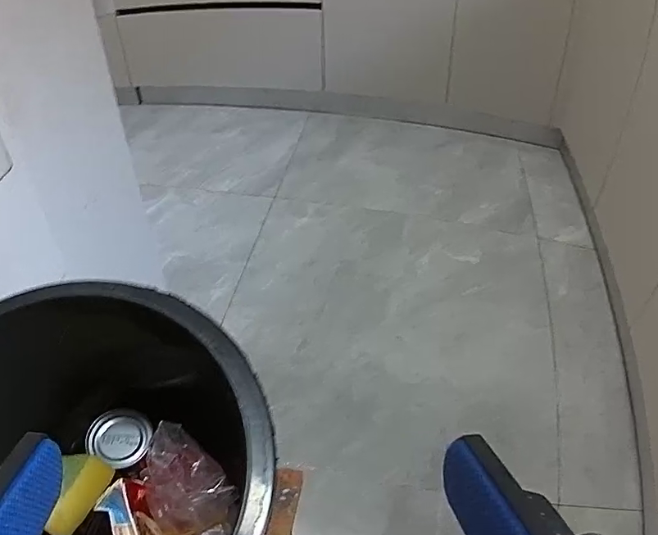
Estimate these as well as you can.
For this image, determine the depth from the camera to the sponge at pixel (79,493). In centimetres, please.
27.7
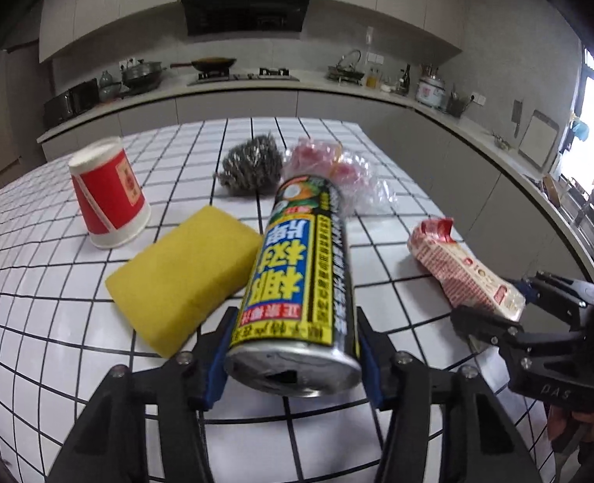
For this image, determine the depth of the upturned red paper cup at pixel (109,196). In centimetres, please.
14.6
